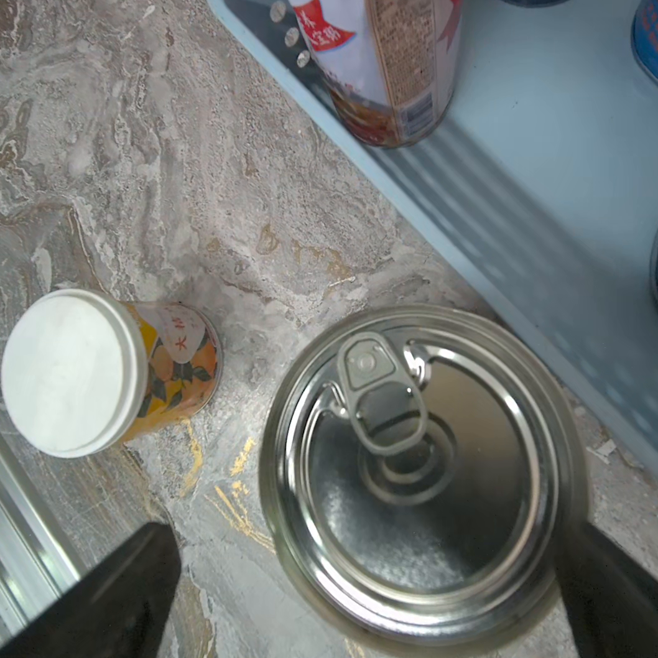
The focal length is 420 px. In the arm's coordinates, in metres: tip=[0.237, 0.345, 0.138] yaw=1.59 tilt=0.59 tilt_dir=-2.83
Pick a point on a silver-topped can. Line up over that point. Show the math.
Silver-topped can: at (421, 481)
Where the gripper would land: (388, 514)
Error right in the image ≈ 0.009 m
Error up in the image ≈ 0.008 m
Image right, in the arm's axes = (cos(yaw), sin(yaw)) = (cos(1.59), sin(1.59)) = (-0.019, 1.000)
Image up, in the arm's axes = (-sin(yaw), cos(yaw)) = (-1.000, -0.019)
Move = error right × image right + error up × image up = 0.009 × (-0.019, 1.000) + 0.008 × (-1.000, -0.019) = (-0.008, 0.009) m
New position = tip + move = (0.237, 0.345) + (-0.008, 0.009) = (0.229, 0.354) m
Length of the move = √((-0.008)² + 0.009²) = 0.012 m
Lined up before moving (within 0.02 m)? 0.012 < 0.02, so yes
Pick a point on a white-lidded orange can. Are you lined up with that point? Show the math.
White-lidded orange can: at (74, 370)
Where the gripper would land: (388, 514)
Error right in the image ≈ -0.136 m
Error up in the image ≈ 0.032 m
Image right, in the arm's axes = (cos(yaw), sin(yaw)) = (cos(1.59), sin(1.59)) = (-0.019, 1.000)
Image up, in the arm's axes = (-sin(yaw), cos(yaw)) = (-1.000, -0.019)
Move = error right × image right + error up × image up = -0.136 × (-0.019, 1.000) + 0.032 × (-1.000, -0.019) = (-0.029, -0.137) m
New position = tip + move = (0.237, 0.345) + (-0.029, -0.137) = (0.208, 0.208) m
Length of the move = √((-0.029)² + (-0.137)²) = 0.140 m
Lined up (within 0.02 m)? 0.140 ≥ 0.02, so no
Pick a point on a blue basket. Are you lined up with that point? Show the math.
Blue basket: at (541, 151)
Where the gripper would land: (388, 514)
Error right in the image ≈ 0.063 m
Error up in the image ≈ 0.136 m
Image right, in the arm's axes = (cos(yaw), sin(yaw)) = (cos(1.59), sin(1.59)) = (-0.019, 1.000)
Image up, in the arm's axes = (-sin(yaw), cos(yaw)) = (-1.000, -0.019)
Move = error right × image right + error up × image up = 0.063 × (-0.019, 1.000) + 0.136 × (-1.000, -0.019) = (-0.137, 0.060) m
New position = tip + move = (0.237, 0.345) + (-0.137, 0.060) = (0.100, 0.405) m
Length of the move = √((-0.137)² + 0.060²) = 0.150 m
Lined up (within 0.02 m)? 0.150 ≥ 0.02, so no
